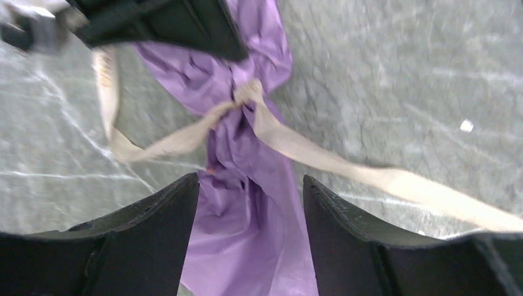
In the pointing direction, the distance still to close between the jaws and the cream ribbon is 5.1 cm.
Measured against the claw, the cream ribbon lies right.
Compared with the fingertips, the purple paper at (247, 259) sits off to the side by 0.5 cm to the left.
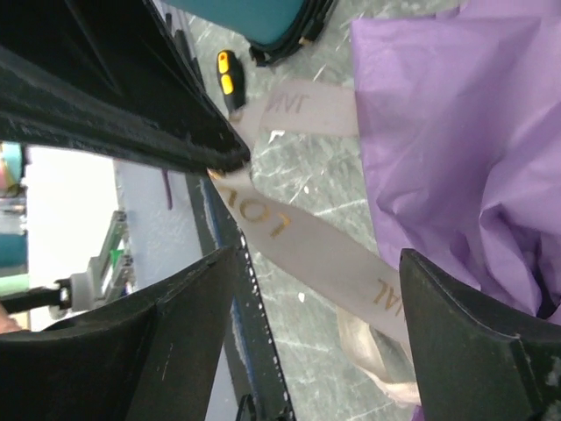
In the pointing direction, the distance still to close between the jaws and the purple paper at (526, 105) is 7.2 cm.
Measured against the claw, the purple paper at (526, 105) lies right.
